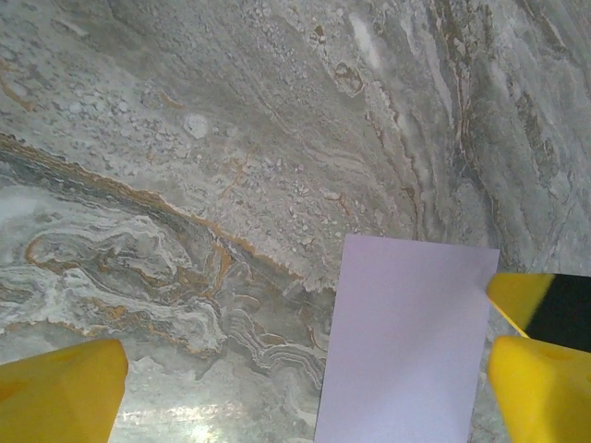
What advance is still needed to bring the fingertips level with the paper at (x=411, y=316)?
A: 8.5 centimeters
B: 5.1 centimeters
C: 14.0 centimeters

C

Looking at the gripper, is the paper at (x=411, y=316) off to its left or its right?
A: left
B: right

B

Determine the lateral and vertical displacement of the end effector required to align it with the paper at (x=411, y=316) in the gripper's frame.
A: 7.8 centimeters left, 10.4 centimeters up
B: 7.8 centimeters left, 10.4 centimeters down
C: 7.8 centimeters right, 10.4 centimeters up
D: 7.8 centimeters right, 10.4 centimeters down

D

